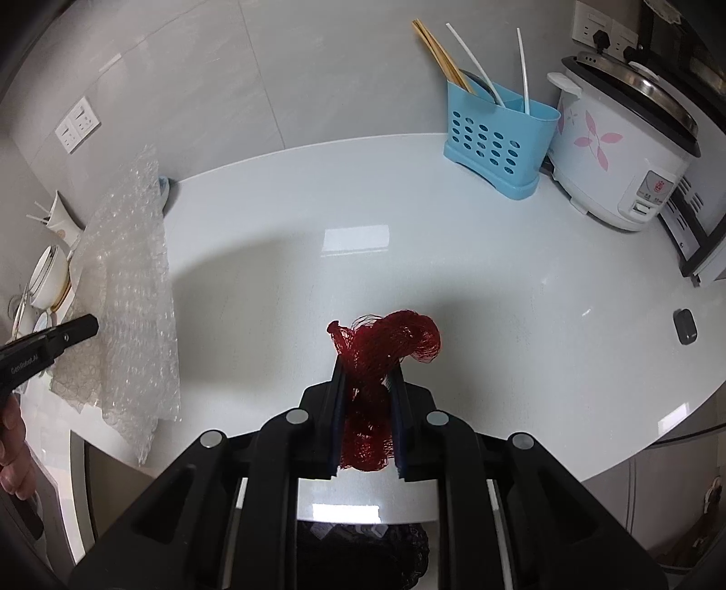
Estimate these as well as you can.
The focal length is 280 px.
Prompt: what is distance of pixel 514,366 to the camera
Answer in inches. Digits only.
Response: 9.2

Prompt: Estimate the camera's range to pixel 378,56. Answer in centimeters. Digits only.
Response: 30.4

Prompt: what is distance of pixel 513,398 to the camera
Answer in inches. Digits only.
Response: 8.7

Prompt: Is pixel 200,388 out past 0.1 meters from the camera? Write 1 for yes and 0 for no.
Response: 1

